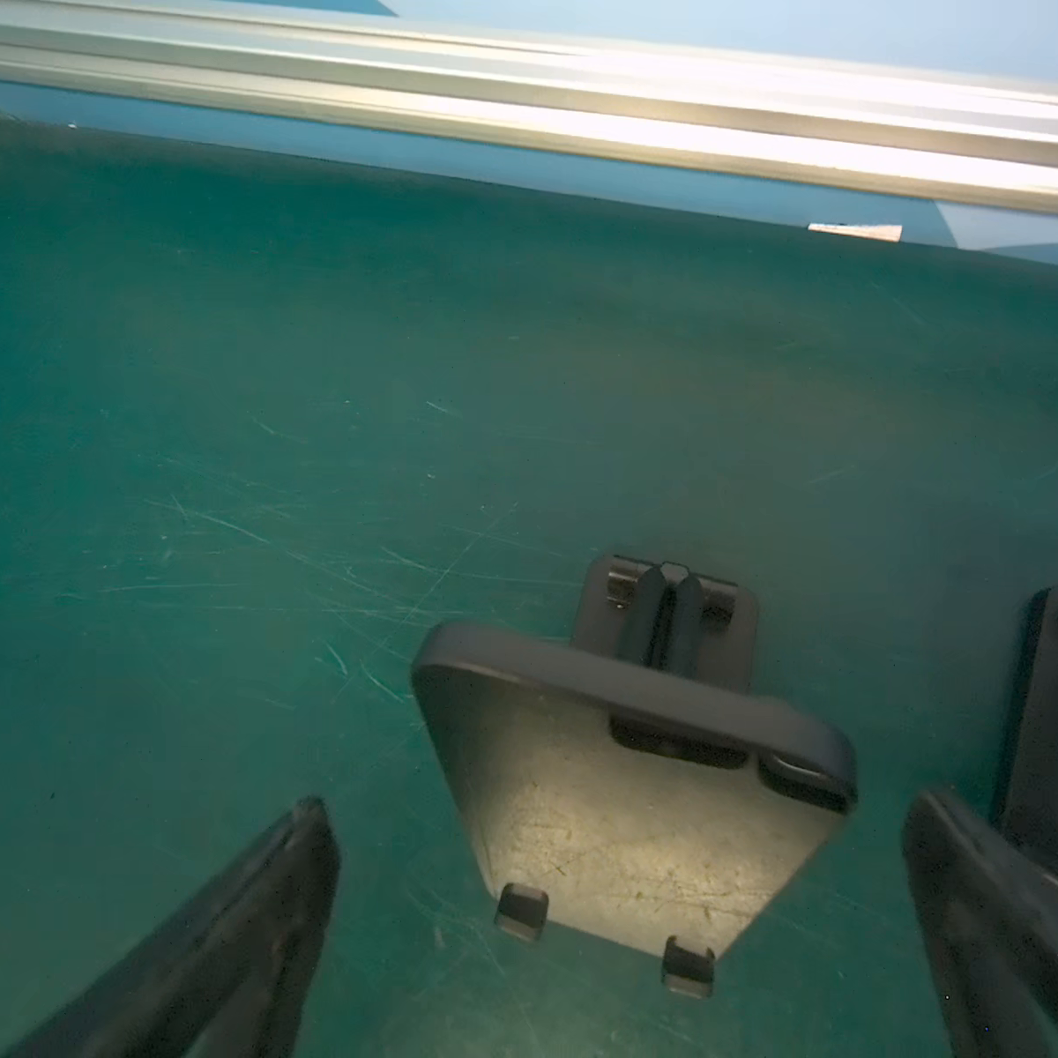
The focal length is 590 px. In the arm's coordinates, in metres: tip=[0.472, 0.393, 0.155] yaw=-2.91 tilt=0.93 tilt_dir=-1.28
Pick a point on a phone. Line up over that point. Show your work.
Phone: pixel (581, 787)
Where the gripper would land: (611, 846)
Gap right in the image ~ -0.005 m
Gap up in the image ~ 0.009 m
Image right, in the arm's axes = (cos(yaw), sin(yaw)) = (cos(-2.91), sin(-2.91)) = (-0.973, -0.230)
Image up, in the arm's axes = (-sin(yaw), cos(yaw)) = (0.230, -0.973)
Move = gap right * image right + gap up * image up = -0.005 * (-0.973, -0.230) + 0.009 * (0.230, -0.973) = (0.007, -0.008) m
New position = tip + move = (0.472, 0.393) + (0.007, -0.008) = (0.479, 0.385) m
Length of the move = sqrt(0.007**2 + (-0.008)**2) = 0.011 m
Lined up before moving (within 0.02 m)? 0.011 < 0.02, so yes
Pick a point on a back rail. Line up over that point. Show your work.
Back rail: pixel (674, 120)
Where the gripper would land: (611, 846)
Gap right in the image ~ 0.024 m
Gap up in the image ~ 0.256 m
Image right, in the arm's axes = (cos(yaw), sin(yaw)) = (cos(-2.91), sin(-2.91)) = (-0.973, -0.230)
Image up, in the arm's axes = (-sin(yaw), cos(yaw)) = (0.230, -0.973)
Move = gap right * image right + gap up * image up = 0.024 * (-0.973, -0.230) + 0.256 * (0.230, -0.973) = (0.036, -0.255) m
New position = tip + move = (0.472, 0.393) + (0.036, -0.255) = (0.508, 0.138) m
Length of the move = sqrt(0.036**2 + (-0.255)**2) = 0.258 m
Lined up before moving (within 0.02 m)? 0.258 >= 0.02, so no
